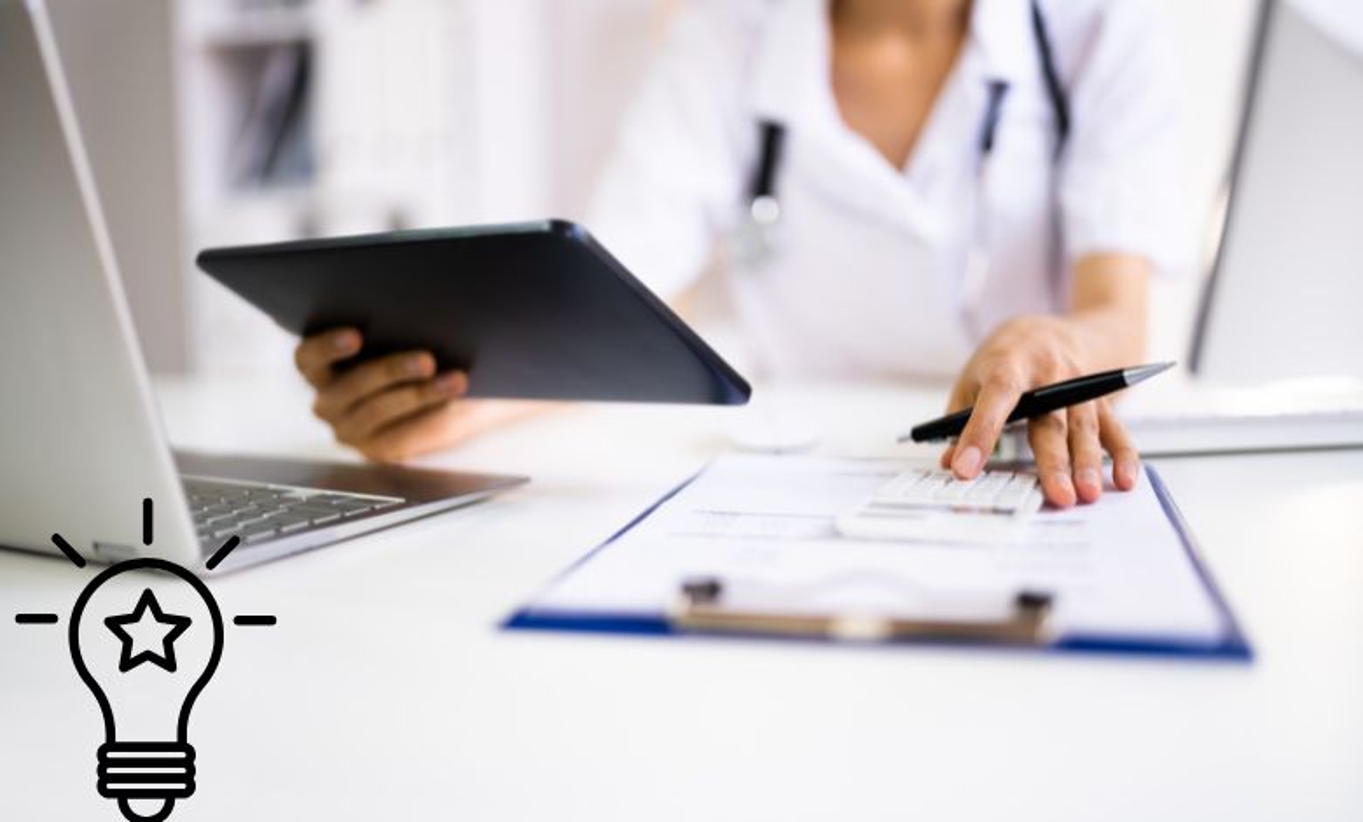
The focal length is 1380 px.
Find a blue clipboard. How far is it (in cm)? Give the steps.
Position in the image: (1063, 644)
Opposite edges: (507, 618), (1231, 613)
Size in pixels = √((1231 − 507)² + (618 − 613)²) = 724 px
True size ≈ 20.8 cm
Distance from the camera = focal length × true size / size in pixels = 1380 × 20.8 / 724 = 39.6 cm
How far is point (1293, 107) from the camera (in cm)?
67.8
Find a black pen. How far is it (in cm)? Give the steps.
Position in the image: (1045, 401)
Opposite edges: (899, 439), (1171, 366)
Size in pixels = √((1171 − 899)² + (439 − 366)²) = 282 px
True size ≈ 12.2 cm
Distance from the camera = focal length × true size / size in pixels = 1380 × 12.2 / 282 = 59.7 cm
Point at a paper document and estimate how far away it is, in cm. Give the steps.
Position in the image: (900, 581)
Opposite edges: (533, 602), (1210, 586)
Size in pixels = √((1210 − 533)² + (602 − 586)²) = 677 px
True size ≈ 22.3 cm
Distance from the camera = focal length × true size / size in pixels = 1380 × 22.3 / 677 = 45.5 cm
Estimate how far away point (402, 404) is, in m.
0.739
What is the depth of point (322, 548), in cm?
53.9
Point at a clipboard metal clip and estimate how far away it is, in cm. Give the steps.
Position in the image: (858, 626)
Opposite edges: (670, 616), (1047, 630)
Size in pixels = √((1047 − 670)² + (630 − 616)²) = 377 px
True size ≈ 11.2 cm
Distance from the camera = focal length × true size / size in pixels = 1380 × 11.2 / 377 = 41.0 cm
